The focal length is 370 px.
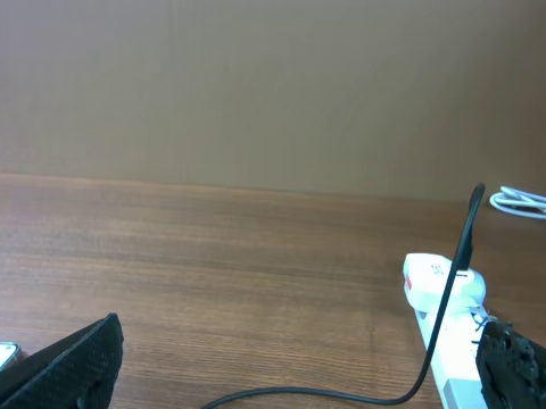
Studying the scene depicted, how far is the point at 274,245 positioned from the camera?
0.482m

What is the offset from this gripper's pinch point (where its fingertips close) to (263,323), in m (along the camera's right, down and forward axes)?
(-0.016, 0.080, 0.263)

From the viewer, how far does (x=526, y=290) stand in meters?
0.403

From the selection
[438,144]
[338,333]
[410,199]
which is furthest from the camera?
[410,199]

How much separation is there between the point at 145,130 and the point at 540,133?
64.1 centimetres

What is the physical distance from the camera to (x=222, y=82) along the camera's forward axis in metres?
0.577

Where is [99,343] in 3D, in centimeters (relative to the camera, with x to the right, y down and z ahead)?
(-4.0, 3.2, 8.8)

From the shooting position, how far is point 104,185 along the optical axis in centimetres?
64.5

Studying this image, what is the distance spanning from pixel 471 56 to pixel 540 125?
0.537 feet

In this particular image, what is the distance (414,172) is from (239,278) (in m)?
0.360

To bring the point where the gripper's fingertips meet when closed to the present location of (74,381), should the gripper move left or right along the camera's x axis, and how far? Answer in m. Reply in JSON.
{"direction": "left", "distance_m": 0.048}

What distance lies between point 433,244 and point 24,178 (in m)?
0.676

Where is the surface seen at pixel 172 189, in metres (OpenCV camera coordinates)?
(-0.168, -0.026, 0.637)

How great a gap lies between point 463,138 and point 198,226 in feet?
1.427

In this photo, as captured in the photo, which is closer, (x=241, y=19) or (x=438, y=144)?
(x=241, y=19)

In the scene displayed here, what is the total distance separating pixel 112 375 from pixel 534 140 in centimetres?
66.9

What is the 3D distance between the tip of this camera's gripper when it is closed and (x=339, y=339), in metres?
0.265

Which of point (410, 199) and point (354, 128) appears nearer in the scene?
point (354, 128)

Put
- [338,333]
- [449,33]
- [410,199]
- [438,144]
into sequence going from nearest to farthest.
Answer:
1. [338,333]
2. [449,33]
3. [438,144]
4. [410,199]

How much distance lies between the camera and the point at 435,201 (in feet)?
2.028

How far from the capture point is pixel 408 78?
0.542 meters

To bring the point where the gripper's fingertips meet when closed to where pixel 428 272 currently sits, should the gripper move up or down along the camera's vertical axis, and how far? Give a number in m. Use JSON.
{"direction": "down", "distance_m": 0.029}

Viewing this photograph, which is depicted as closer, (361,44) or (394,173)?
(361,44)

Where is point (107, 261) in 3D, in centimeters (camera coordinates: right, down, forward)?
(-19.2, 6.7, 44.6)

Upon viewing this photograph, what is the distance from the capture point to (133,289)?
40.1 cm

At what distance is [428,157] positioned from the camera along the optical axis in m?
0.590

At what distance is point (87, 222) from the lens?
1.740ft
